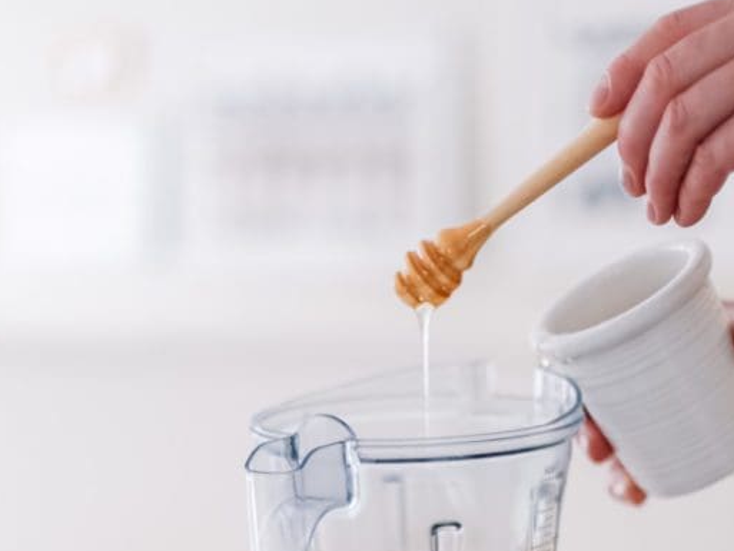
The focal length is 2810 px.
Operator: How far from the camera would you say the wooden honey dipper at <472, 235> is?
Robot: 1.45 metres
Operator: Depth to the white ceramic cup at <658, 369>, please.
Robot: 1.43 metres
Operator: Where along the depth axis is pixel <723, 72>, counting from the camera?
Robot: 1.43 metres
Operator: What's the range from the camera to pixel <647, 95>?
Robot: 1.44 metres
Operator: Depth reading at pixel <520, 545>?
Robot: 1.45 metres
